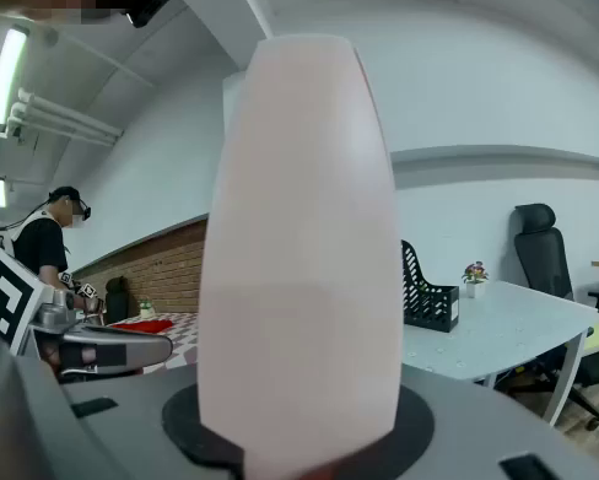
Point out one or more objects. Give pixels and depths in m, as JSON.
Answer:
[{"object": "folder", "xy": [300, 253], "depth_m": 0.050}]

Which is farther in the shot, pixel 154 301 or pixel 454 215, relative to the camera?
pixel 154 301

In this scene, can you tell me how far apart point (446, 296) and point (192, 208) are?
4.533 ft

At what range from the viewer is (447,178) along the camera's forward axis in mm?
850

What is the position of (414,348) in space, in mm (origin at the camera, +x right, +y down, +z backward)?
(330, 303, -426)

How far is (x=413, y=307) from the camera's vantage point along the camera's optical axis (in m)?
0.569

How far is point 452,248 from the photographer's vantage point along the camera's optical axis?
835 millimetres

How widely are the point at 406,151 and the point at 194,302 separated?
1.677 meters

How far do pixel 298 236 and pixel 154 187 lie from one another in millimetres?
1702

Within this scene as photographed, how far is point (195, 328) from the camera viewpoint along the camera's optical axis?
0.912 metres

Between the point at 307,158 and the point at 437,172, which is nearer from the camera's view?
the point at 307,158

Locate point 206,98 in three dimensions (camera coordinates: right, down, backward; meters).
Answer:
(-0.663, -1.034, -1.101)

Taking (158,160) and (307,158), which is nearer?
(307,158)

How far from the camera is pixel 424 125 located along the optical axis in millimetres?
744

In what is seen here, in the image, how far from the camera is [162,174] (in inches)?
47.66

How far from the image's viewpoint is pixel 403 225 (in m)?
0.911

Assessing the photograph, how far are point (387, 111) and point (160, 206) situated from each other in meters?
1.585

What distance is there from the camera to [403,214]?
2.993ft
